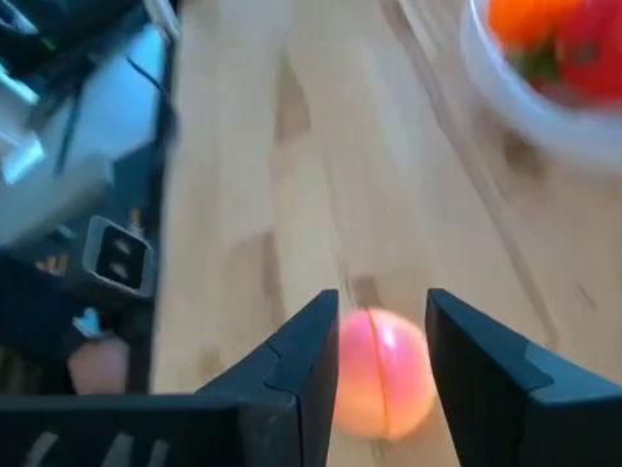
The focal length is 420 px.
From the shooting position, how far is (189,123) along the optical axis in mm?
381

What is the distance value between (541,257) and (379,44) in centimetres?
21.0

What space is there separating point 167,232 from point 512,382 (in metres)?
0.297

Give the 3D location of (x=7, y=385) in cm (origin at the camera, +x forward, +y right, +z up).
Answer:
(31.5, -21.5, -10.8)

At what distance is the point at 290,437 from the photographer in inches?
2.18

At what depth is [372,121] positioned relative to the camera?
286 millimetres

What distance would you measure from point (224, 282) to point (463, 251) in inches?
5.87

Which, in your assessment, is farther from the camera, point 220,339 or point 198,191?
point 198,191

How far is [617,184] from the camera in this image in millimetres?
194

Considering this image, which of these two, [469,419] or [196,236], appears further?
[196,236]

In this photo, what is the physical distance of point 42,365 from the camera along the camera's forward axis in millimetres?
305

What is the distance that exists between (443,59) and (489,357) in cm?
26.3

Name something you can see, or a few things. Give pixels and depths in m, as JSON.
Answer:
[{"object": "peach", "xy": [381, 376], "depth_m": 0.159}]

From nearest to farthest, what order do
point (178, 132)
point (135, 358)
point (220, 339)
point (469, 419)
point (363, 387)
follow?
point (469, 419) < point (363, 387) < point (220, 339) < point (135, 358) < point (178, 132)

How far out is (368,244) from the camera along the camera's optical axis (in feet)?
0.791

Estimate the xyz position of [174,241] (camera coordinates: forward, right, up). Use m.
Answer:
(0.314, -0.098, -0.006)

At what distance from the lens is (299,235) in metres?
0.267

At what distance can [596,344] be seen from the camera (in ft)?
0.555
